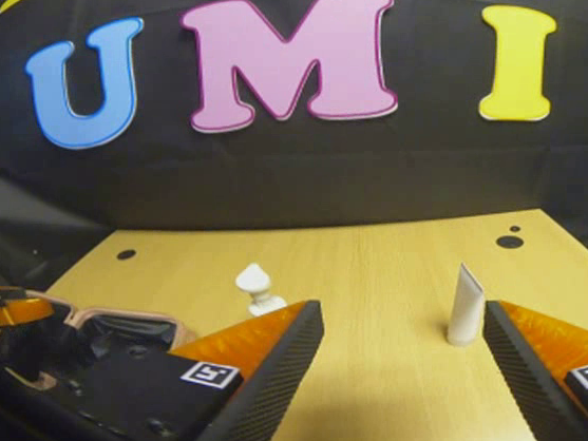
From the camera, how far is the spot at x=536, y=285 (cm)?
41 cm
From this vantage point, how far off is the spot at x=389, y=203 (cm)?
66 cm
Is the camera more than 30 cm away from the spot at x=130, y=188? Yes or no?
yes
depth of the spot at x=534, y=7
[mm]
339 mm
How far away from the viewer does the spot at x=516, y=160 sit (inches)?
22 in
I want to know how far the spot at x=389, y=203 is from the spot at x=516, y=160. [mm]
306 mm
